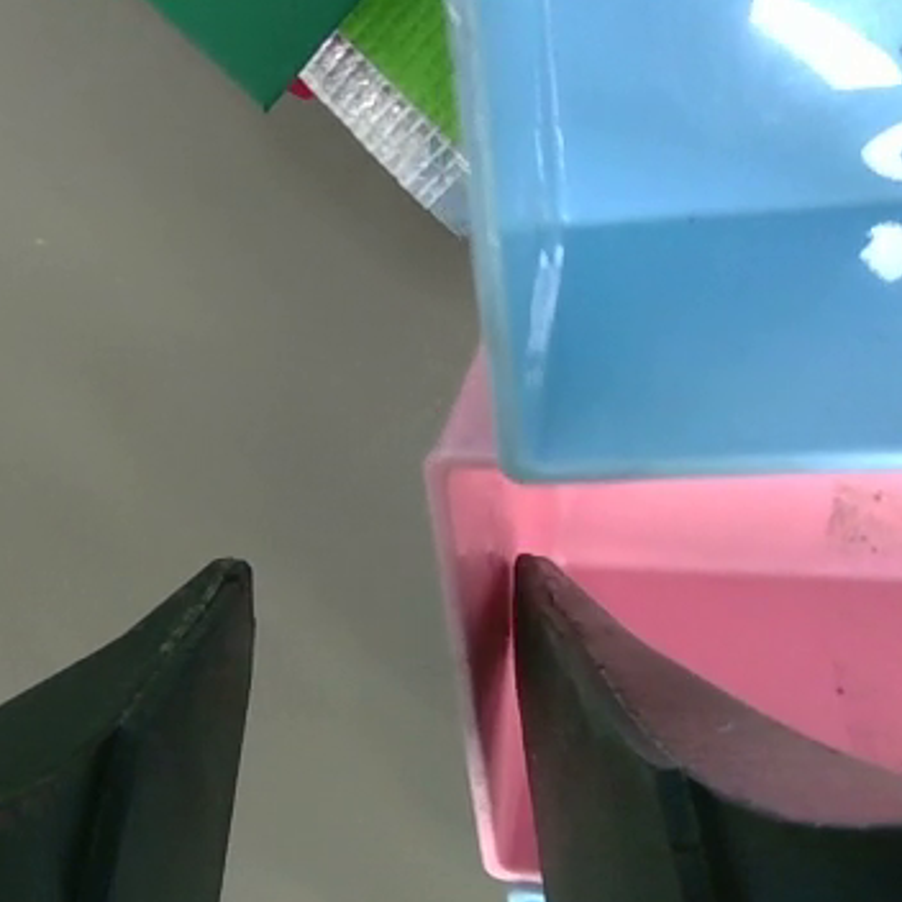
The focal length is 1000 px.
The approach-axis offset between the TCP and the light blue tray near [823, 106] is four centimetres.
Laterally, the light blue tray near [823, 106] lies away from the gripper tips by six centimetres to the right.
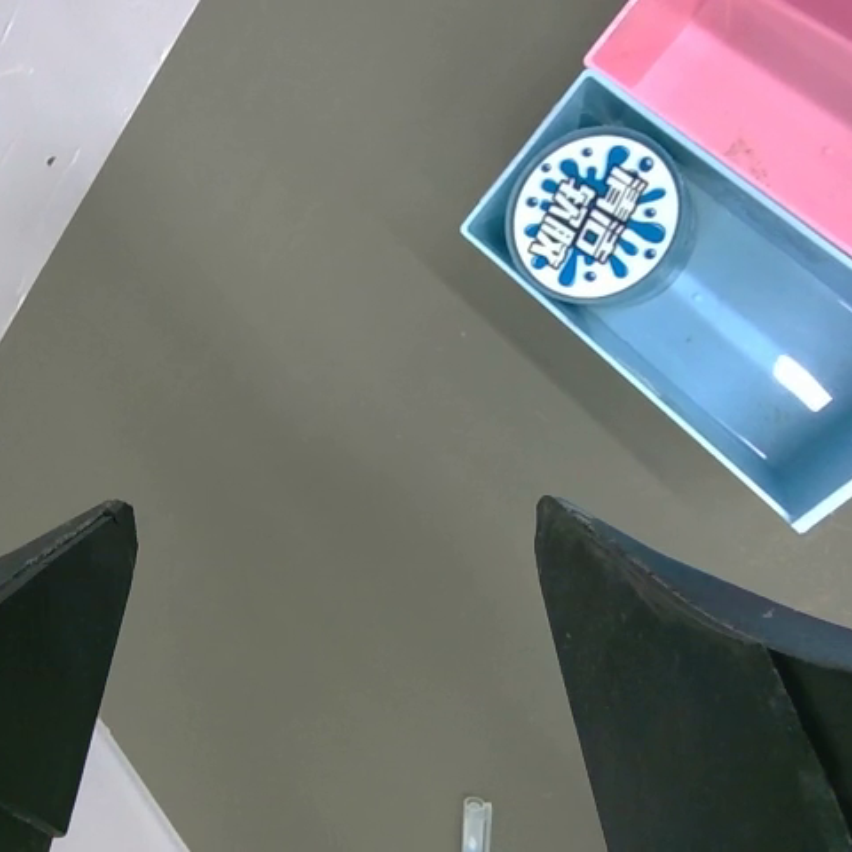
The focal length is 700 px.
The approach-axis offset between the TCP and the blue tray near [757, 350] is thirteen centimetres.
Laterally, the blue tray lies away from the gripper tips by eighteen centimetres to the right.
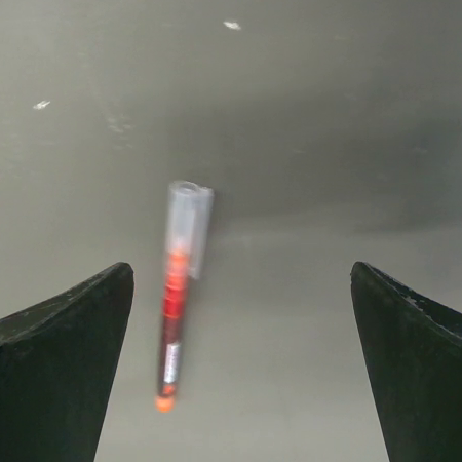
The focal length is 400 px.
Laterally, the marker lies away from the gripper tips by two centimetres to the left.
